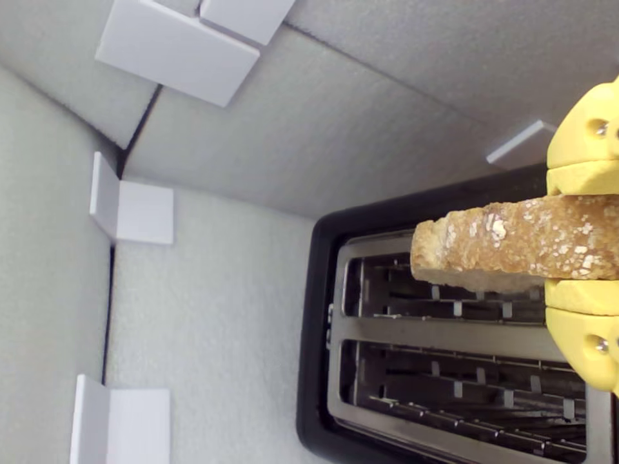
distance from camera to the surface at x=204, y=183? 0.645 meters
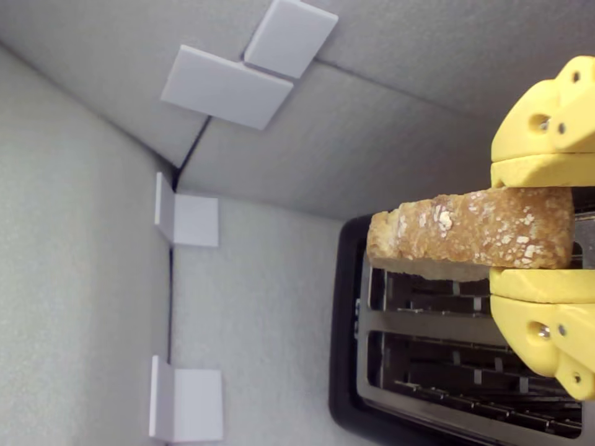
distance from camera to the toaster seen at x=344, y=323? 0.553 meters
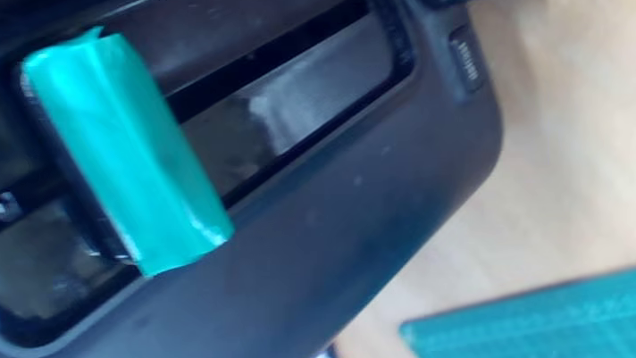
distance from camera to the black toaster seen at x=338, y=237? 0.240 meters
